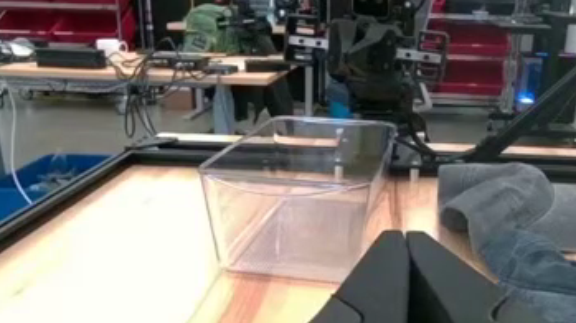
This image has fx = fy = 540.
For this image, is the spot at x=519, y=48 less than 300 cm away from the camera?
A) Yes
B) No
B)
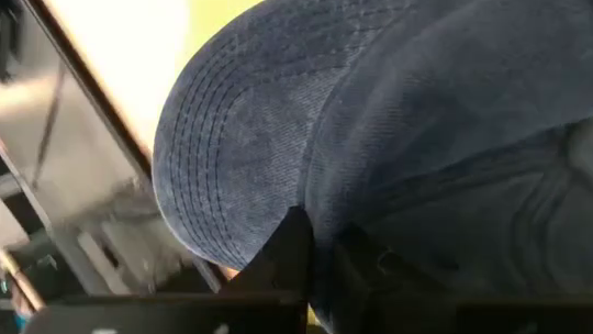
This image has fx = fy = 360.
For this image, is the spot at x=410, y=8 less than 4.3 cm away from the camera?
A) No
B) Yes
A)
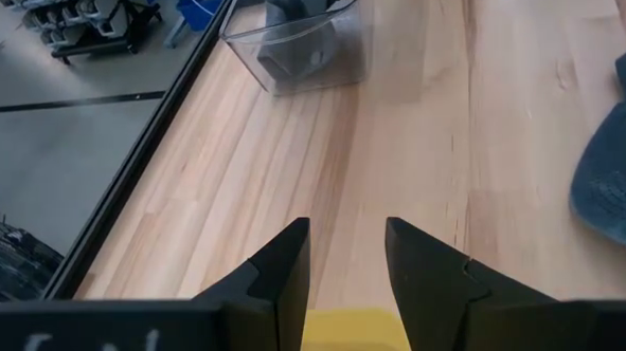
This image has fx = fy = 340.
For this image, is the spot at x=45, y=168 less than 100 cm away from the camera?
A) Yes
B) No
B)
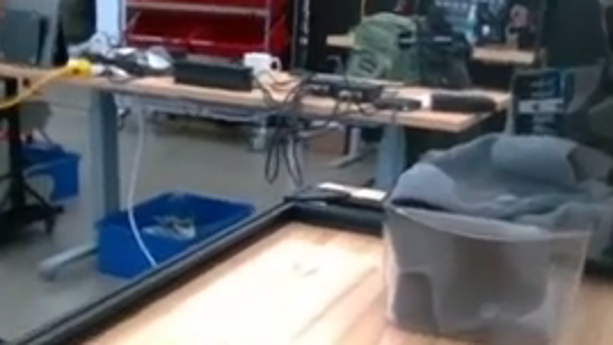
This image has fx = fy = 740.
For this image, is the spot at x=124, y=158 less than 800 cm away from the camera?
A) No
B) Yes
B)
